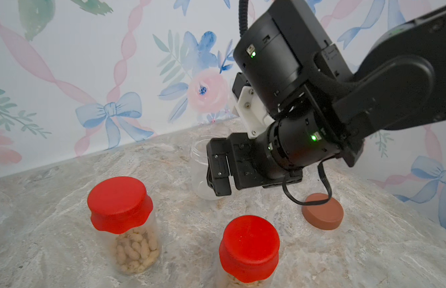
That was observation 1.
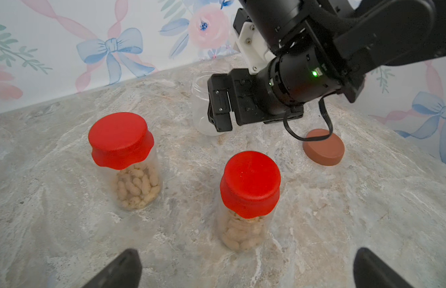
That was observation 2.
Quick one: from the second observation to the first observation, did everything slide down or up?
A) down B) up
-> A
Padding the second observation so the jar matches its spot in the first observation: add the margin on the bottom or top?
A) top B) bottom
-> A
